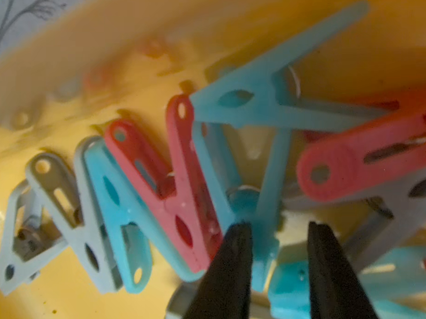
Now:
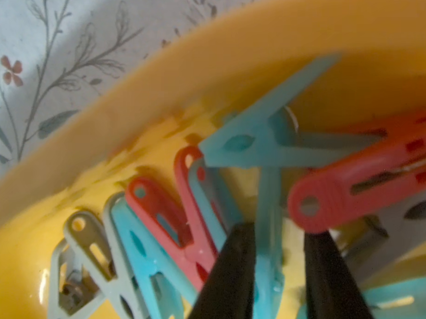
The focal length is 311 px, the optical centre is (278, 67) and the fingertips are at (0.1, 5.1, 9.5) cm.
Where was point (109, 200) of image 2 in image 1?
[82, 143]
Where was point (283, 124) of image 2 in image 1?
[285, 86]
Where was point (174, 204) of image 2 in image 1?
[155, 153]
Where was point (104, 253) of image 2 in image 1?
[70, 199]
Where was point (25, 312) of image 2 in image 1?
out of view
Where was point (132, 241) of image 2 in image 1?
[105, 187]
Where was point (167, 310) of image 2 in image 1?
[135, 262]
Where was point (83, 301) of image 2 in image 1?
[40, 247]
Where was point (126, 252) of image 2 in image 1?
[97, 199]
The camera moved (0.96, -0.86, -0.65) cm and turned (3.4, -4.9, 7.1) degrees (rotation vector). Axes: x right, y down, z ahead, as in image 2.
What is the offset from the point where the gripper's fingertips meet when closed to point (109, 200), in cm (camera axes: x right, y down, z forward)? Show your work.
Same point in image 1: (82, 143)
Lens distortion: small, but non-square pixels can throw off triangulation
Depth by eye: about 12.3 cm
Right of the camera: about -6.7 cm
Down from the camera: about 5.0 cm
Offset = (right, down, depth) - fingertips = (-6.7, 5.0, 12.3) - (0.1, 5.1, 9.5) = (-6.8, -0.1, 2.8) cm
Between the fingers? no
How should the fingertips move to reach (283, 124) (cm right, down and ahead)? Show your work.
Same point in image 1: (285, 86)
Lens distortion: small
Without the rotation = (285, 86) rotated by (-3.4, 4.9, -7.1) degrees = (315, 102)
Parallax in x = 315 - 283 = 32 px
Pixels from centre = 315 - 278 = 37 px
Depth = (focal length * move right - pixels from centre * move ahead) / parallax = (311 * 0.96 - 37 * (-0.65)) / 32 = (298.56 - (-24.05)) / 32 = 322.61 / 32 = 10.1 cm
Right of the camera: about 0.2 cm
Down from the camera: about 1.7 cm
Offset = (right, down, depth) - fingertips = (0.2, 1.7, 10.1) - (0.1, 5.1, 9.5) = (0.1, -3.4, 0.6) cm
Between the fingers? no
